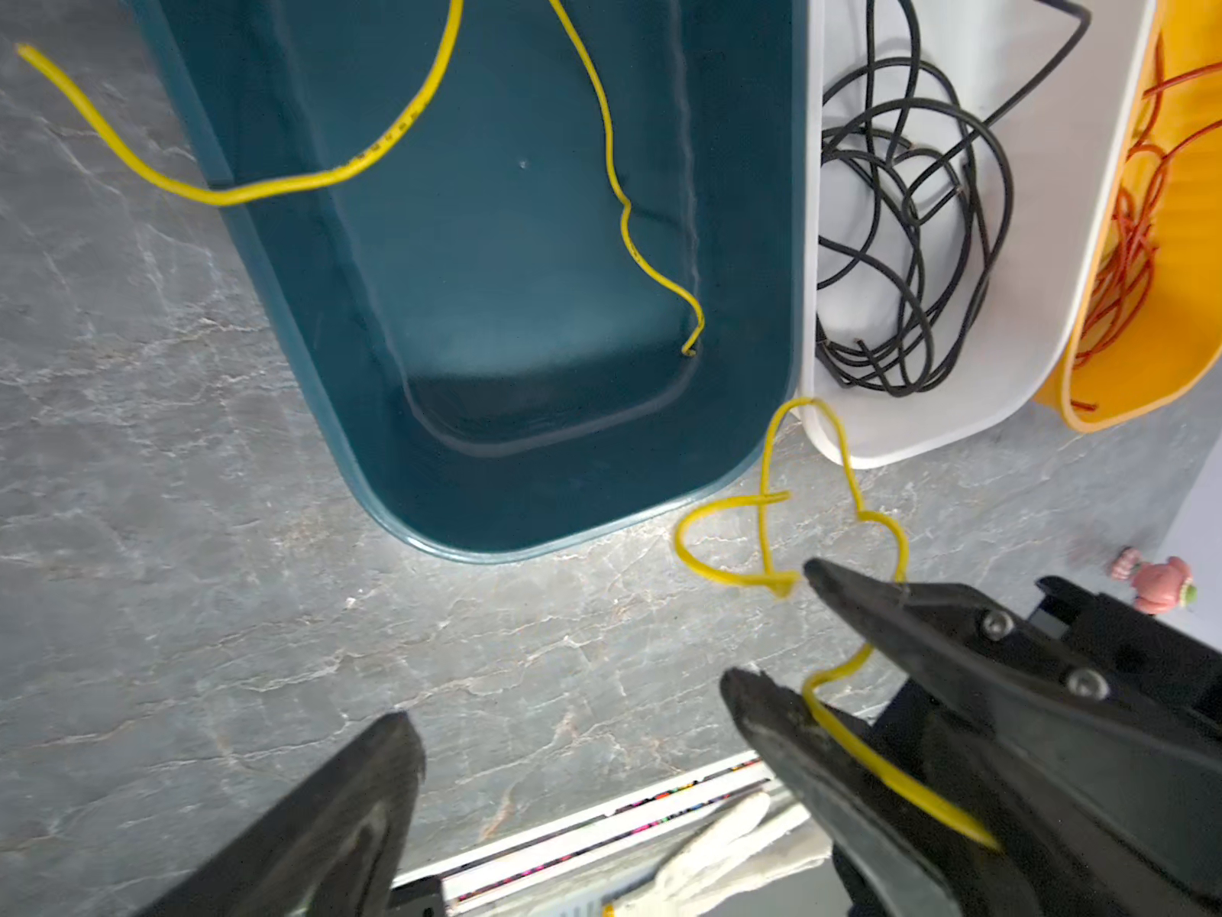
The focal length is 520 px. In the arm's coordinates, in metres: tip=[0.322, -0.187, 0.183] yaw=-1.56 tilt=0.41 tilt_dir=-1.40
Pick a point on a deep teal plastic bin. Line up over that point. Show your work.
Deep teal plastic bin: at (301, 277)
Spot straight below the gripper: (510, 430)
Offset right in the image ≈ -0.058 m
Offset up in the image ≈ 0.069 m
Image right, in the arm's axes = (cos(yaw), sin(yaw)) = (cos(-1.56), sin(-1.56)) = (0.011, -1.000)
Image up, in the arm's axes = (-sin(yaw), cos(yaw)) = (1.000, 0.011)
Move = offset right × image right + offset up × image up = -0.058 × (0.011, -1.000) + 0.069 × (1.000, 0.011) = (0.068, 0.059) m
New position = tip + move = (0.322, -0.187) + (0.068, 0.059) = (0.390, -0.128) m
Length of the move = √(0.068² + 0.059²) = 0.090 m
Lined up already (within 0.02 m)? 0.090 ≥ 0.02, so no
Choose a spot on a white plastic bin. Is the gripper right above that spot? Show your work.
White plastic bin: at (975, 375)
Spot straight below the gripper: (510, 430)
Offset right in the image ≈ 0.231 m
Offset up in the image ≈ 0.013 m
Image right, in the arm's axes = (cos(yaw), sin(yaw)) = (cos(-1.56), sin(-1.56)) = (0.011, -1.000)
Image up, in the arm's axes = (-sin(yaw), cos(yaw)) = (1.000, 0.011)
Move = offset right × image right + offset up × image up = 0.231 × (0.011, -1.000) + 0.013 × (1.000, 0.011) = (0.016, -0.231) m
New position = tip + move = (0.322, -0.187) + (0.016, -0.231) = (0.338, -0.418) m
Length of the move = √(0.016² + (-0.231)²) = 0.232 m
Lined up (within 0.02 m)? 0.232 ≥ 0.02, so no
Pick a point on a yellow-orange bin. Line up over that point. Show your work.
Yellow-orange bin: at (1221, 238)
Spot straight below the gripper: (510, 430)
Offset right in the image ≈ 0.420 m
Offset up in the image ≈ 0.073 m
Image right, in the arm's axes = (cos(yaw), sin(yaw)) = (cos(-1.56), sin(-1.56)) = (0.011, -1.000)
Image up, in the arm's axes = (-sin(yaw), cos(yaw)) = (1.000, 0.011)
Move = offset right × image right + offset up × image up = 0.420 × (0.011, -1.000) + 0.073 × (1.000, 0.011) = (0.078, -0.419) m
New position = tip + move = (0.322, -0.187) + (0.078, -0.419) = (0.400, -0.606) m
Length of the move = √(0.078² + (-0.419)²) = 0.426 m
Lined up already (within 0.02 m)? 0.426 ≥ 0.02, so no
